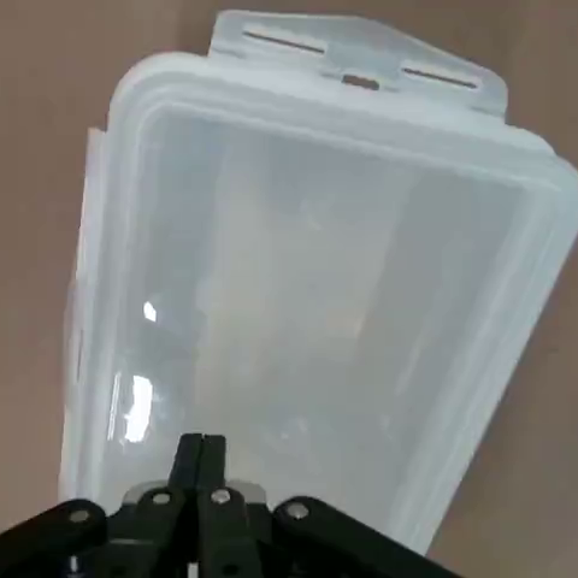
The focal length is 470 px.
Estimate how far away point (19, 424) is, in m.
0.324
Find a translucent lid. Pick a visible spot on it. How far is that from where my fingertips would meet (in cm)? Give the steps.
Where the fingertips would meet: pixel (206, 454), depth ≈ 15.6 cm
Translucent lid: pixel (314, 301), depth ≈ 28.6 cm
Forward = object depth − fingertip depth = 28.6 − 15.6 = 13.0 cm
Right of the fingertips ≈ 6.0 cm
Down from the fingertips ≈ -4.8 cm
Total distance = √(forward² + right² + down²) = √(13.0² + 6.0² + (-4.8)²) = 15.1 cm
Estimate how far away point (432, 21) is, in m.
0.233
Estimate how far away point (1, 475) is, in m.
0.340
